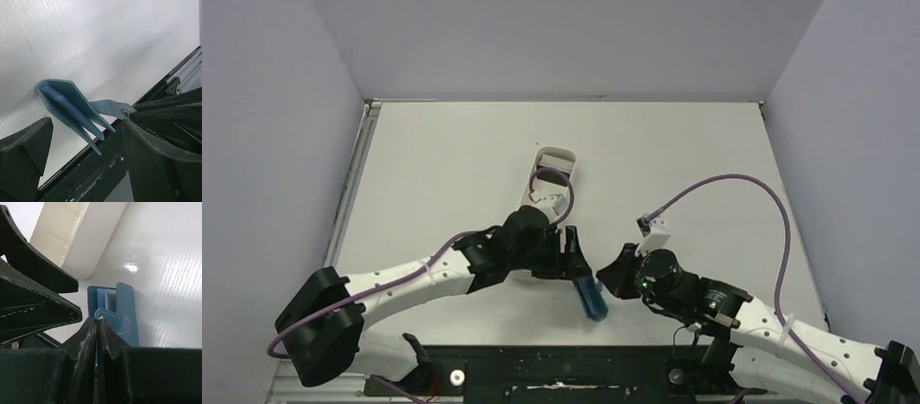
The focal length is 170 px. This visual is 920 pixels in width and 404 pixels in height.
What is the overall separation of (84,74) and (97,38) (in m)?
0.064

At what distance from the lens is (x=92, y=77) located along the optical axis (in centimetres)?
28.5

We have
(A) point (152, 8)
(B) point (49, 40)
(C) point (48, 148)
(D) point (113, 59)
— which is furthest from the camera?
(A) point (152, 8)

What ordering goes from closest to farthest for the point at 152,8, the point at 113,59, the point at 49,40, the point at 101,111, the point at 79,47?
the point at 101,111
the point at 49,40
the point at 79,47
the point at 113,59
the point at 152,8

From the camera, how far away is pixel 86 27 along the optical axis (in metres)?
0.257

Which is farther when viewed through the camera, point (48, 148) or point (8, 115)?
point (8, 115)

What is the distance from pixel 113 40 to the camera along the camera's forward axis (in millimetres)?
301

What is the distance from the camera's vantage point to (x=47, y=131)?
130 millimetres

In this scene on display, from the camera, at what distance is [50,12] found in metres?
0.216

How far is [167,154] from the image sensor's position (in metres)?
0.069

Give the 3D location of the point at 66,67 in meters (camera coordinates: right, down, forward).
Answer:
(-0.053, -0.051, 0.247)

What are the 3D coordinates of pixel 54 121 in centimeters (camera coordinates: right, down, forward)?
(-7.1, 3.1, 25.0)

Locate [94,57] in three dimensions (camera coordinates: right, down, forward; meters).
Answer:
(-0.012, -0.074, 0.279)

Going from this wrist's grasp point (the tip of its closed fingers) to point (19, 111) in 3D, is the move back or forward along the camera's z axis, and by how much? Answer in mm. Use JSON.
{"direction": "forward", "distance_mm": 63}

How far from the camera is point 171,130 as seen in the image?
15.3cm

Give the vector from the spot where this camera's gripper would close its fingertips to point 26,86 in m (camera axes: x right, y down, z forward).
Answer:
(-0.084, -0.036, 0.064)

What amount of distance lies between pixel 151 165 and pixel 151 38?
35.7cm

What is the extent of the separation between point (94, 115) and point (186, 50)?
1.471ft

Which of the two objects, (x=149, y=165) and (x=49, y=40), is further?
(x=49, y=40)

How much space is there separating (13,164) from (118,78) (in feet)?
0.897

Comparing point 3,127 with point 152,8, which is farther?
point 152,8

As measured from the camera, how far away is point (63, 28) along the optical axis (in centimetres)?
23.3

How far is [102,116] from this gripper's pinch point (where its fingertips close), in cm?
16.8

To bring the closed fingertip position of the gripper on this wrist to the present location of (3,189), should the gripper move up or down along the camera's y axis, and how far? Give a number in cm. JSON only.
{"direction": "down", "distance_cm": 2.2}

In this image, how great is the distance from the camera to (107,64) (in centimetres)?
30.2

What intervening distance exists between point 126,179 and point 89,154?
154 mm

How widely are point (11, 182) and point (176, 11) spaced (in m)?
0.493
